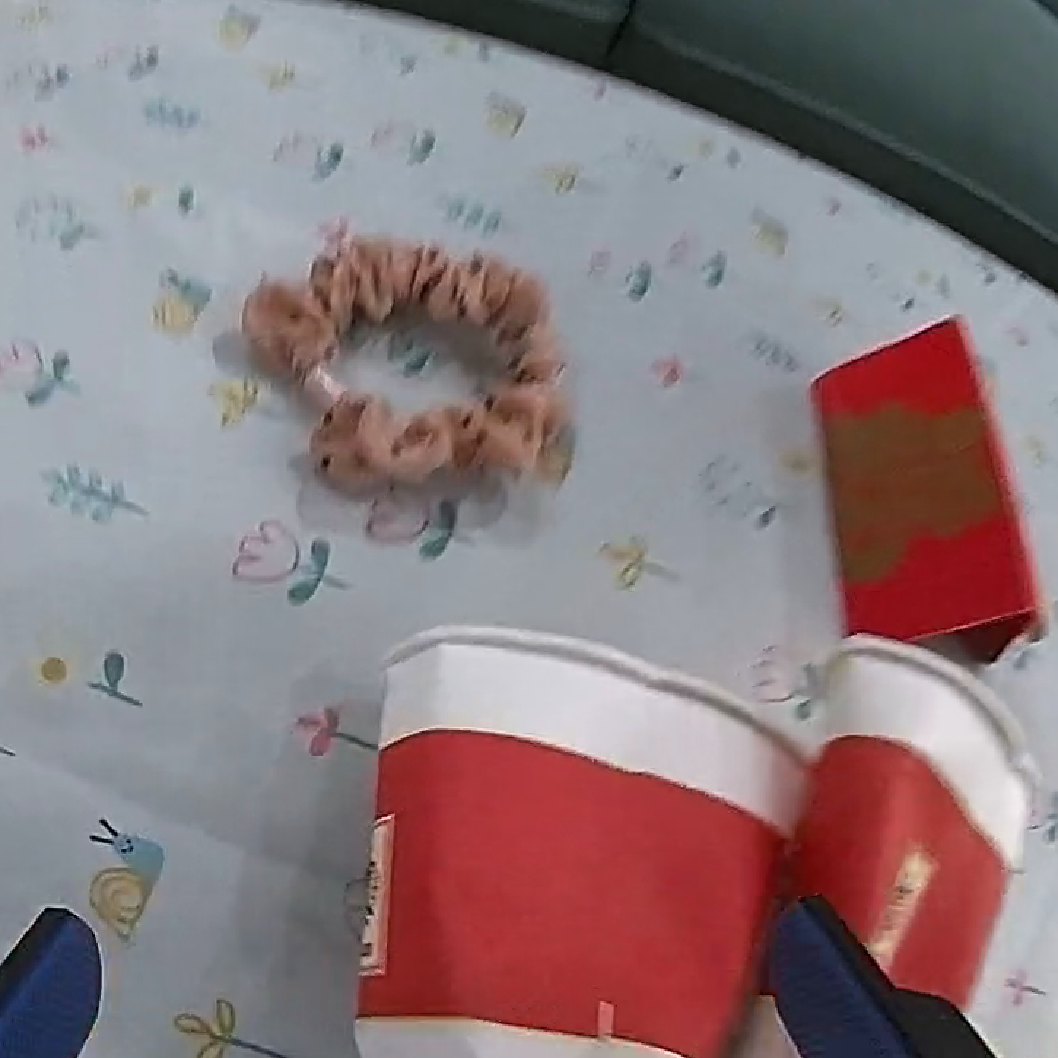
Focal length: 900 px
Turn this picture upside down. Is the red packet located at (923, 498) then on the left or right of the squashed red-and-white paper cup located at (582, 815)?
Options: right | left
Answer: left
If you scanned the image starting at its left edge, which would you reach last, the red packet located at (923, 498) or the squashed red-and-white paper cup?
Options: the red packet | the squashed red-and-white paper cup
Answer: the red packet
